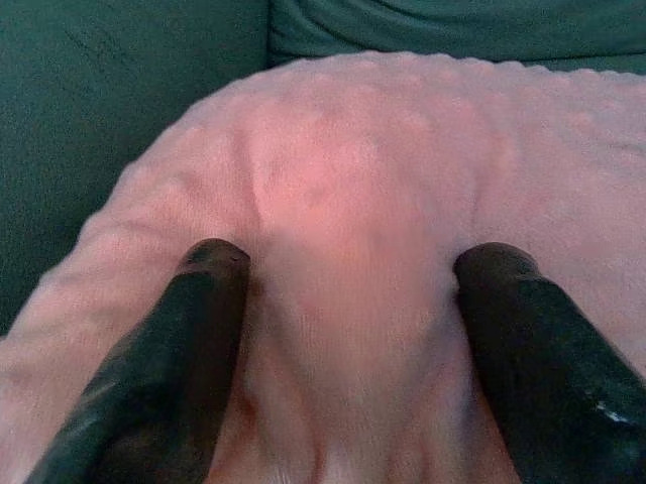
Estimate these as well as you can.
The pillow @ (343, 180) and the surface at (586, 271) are 6 centimetres apart.
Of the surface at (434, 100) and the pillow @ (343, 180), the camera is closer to the pillow @ (343, 180).
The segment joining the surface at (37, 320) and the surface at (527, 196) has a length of 12 centimetres.
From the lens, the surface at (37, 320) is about 9 centimetres away.
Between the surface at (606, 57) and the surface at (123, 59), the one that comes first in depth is the surface at (123, 59).
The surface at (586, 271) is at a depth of 10 centimetres.
